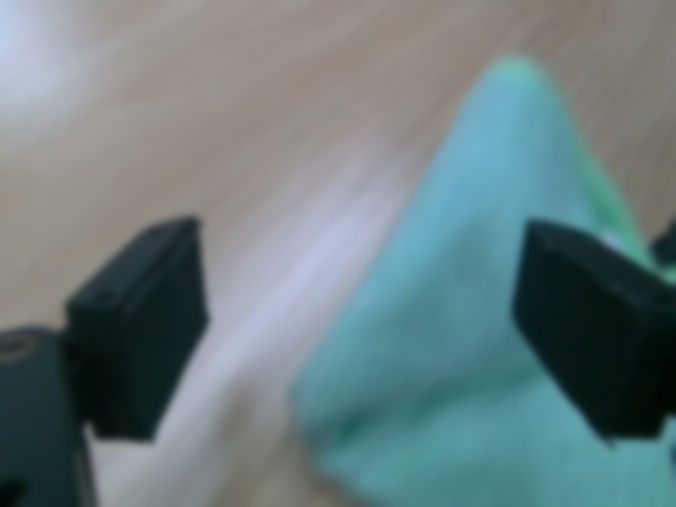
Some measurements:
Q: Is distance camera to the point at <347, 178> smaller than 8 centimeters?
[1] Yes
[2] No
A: 2
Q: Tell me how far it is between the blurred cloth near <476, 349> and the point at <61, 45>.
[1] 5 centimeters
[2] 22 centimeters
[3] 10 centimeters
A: 2
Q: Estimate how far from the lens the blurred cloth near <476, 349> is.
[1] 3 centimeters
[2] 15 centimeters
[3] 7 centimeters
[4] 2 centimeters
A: 2
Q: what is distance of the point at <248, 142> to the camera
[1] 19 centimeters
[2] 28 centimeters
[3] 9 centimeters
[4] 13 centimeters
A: 1
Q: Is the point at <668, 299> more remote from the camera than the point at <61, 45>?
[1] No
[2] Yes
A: 1
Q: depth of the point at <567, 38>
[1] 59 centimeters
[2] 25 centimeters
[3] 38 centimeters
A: 2
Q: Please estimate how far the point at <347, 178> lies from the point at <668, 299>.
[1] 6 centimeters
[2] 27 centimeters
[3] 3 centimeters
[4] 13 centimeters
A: 4
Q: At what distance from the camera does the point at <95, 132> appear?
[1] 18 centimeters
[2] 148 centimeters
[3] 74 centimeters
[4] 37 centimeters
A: 1
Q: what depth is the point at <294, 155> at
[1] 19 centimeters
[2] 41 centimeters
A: 1
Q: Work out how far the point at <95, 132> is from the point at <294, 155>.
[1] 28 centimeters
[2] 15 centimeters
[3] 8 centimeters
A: 3
